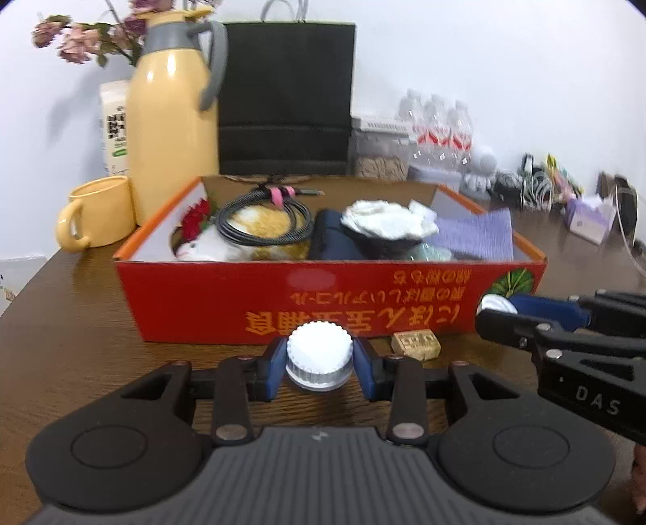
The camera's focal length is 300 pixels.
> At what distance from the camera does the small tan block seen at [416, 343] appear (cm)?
Its depth is about 20.2 cm.
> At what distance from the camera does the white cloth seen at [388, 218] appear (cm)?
Its depth is about 25.3 cm.
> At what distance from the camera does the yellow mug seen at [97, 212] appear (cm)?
Its depth is about 30.8 cm.
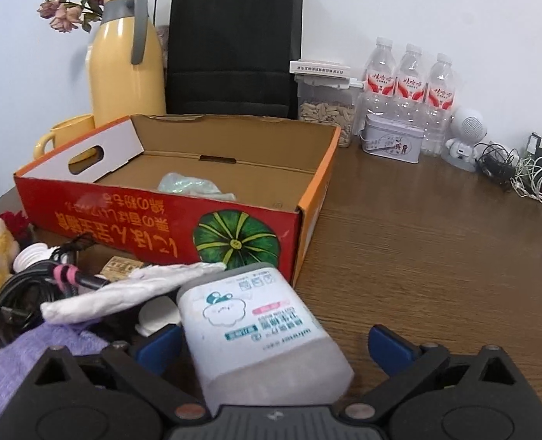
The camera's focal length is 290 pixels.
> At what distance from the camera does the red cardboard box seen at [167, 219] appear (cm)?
Its depth is about 18.5 cm.
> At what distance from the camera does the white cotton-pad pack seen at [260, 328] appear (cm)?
Its depth is about 12.3 cm.
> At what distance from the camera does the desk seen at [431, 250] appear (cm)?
Its depth is about 25.3 cm.
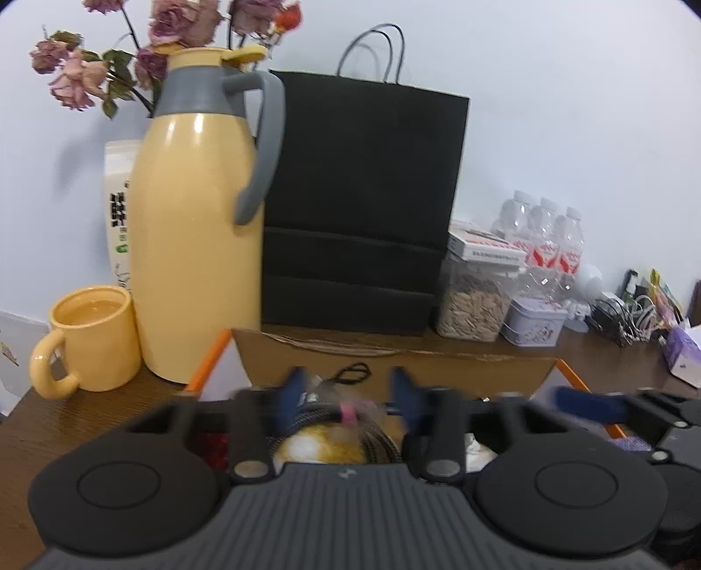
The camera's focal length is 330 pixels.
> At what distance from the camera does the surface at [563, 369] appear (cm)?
Its depth is about 27.5 cm.
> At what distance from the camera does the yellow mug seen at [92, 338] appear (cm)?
Its depth is about 22.8 cm.
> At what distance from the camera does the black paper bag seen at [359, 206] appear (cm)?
Its depth is about 39.3 cm.
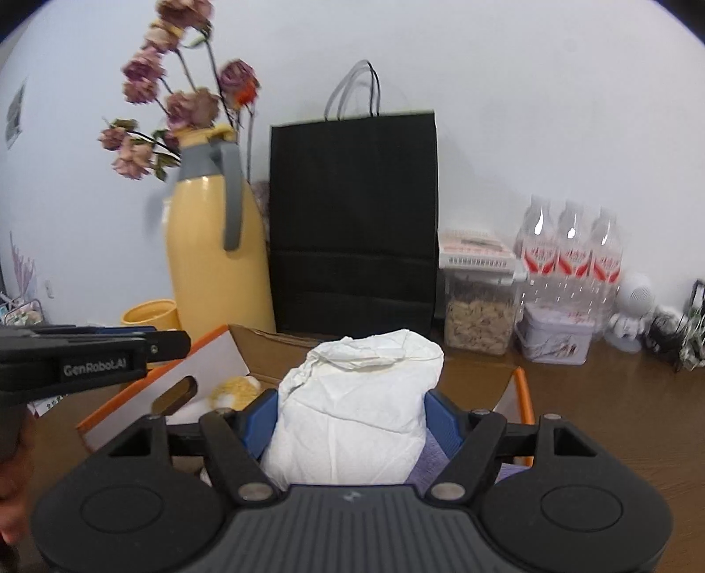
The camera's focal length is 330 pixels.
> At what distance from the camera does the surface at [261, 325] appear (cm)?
Its depth is about 43.4 cm.
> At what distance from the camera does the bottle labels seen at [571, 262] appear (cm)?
Its depth is about 42.6 cm.
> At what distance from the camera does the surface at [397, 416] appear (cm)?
Its depth is about 12.9 cm.
